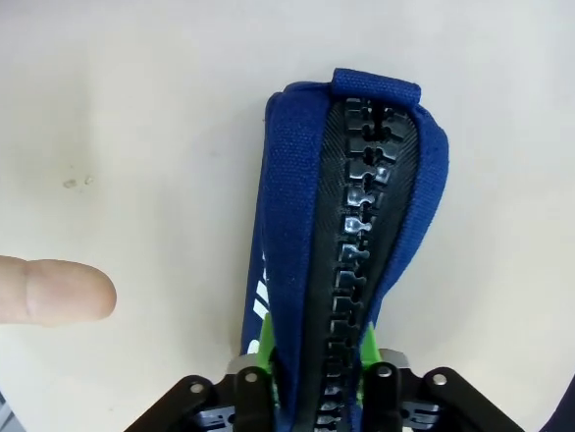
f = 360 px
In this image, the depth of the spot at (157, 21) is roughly 0.160 metres.
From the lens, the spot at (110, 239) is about 0.197 metres away.
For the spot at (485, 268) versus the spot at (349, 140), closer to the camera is the spot at (349, 140).
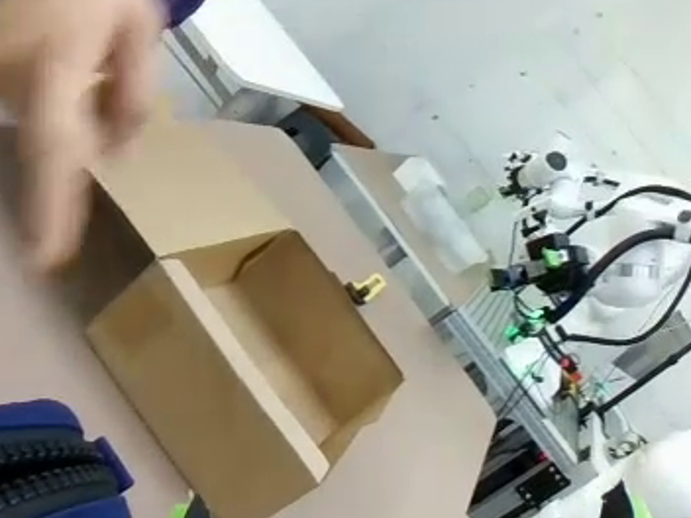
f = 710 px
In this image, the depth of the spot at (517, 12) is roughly 3.270 metres.
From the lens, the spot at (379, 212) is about 1.976 metres away.
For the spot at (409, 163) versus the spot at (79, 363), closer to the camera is the spot at (79, 363).
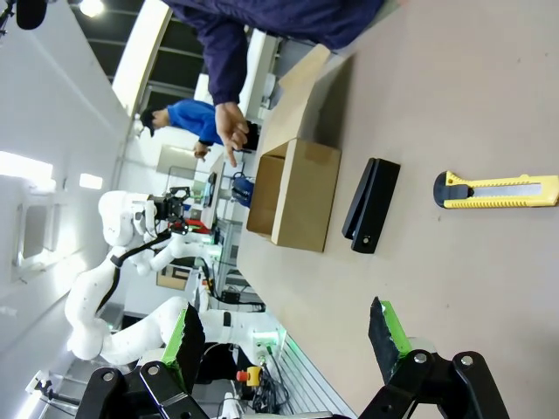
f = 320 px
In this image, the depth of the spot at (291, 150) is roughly 0.522 metres.
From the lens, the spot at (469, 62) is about 0.272 metres away.
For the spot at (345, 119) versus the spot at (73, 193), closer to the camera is the spot at (345, 119).
